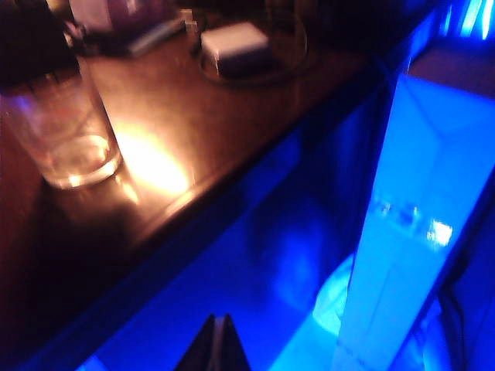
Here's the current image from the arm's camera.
Along the line the hand is pointing, how far ahead of the fingertips does the cup lie, in cm?
19.9 cm
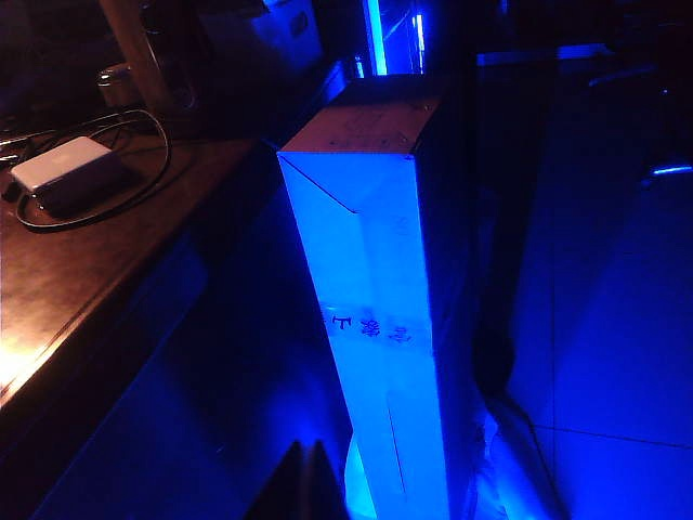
Along the line the hand is pointing, how far ahead of the fingertips does the white power adapter lie, in cm?
34.4 cm
